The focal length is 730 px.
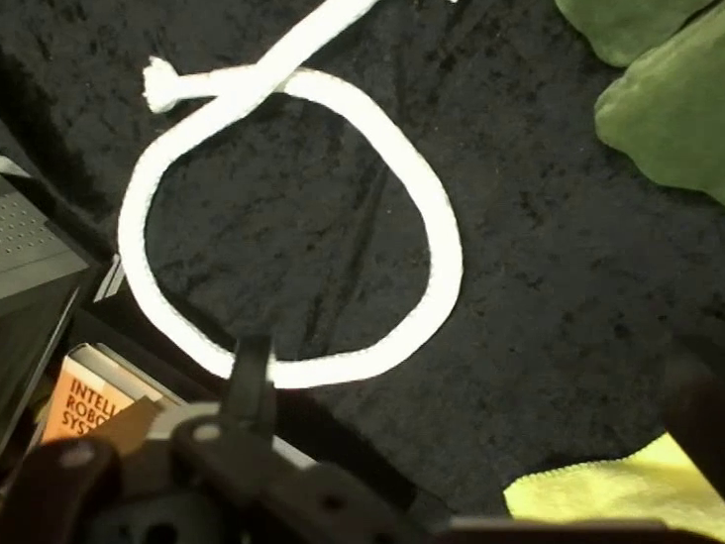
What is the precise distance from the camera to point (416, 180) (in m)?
0.318

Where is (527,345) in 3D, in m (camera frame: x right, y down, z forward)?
(0.074, 0.033, 0.329)

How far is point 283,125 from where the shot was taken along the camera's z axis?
1.136 ft

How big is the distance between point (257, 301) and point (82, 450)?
0.275 m

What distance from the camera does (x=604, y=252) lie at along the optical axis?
306 millimetres

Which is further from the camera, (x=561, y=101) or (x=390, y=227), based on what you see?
(x=390, y=227)

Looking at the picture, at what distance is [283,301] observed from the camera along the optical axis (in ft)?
1.222

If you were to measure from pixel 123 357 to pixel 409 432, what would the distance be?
67.3cm

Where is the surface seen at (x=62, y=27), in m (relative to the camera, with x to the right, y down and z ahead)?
(-0.160, -0.131, 0.380)

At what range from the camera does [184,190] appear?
378mm

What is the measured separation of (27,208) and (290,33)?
50.17 inches

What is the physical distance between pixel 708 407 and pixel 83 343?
933 millimetres

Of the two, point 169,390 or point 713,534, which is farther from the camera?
point 169,390

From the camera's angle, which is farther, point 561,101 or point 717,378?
point 561,101

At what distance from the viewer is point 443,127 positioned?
318 millimetres

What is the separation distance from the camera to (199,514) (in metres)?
0.110

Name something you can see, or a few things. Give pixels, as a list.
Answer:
- white rope [446, 242]

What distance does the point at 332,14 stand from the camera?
30.4 cm
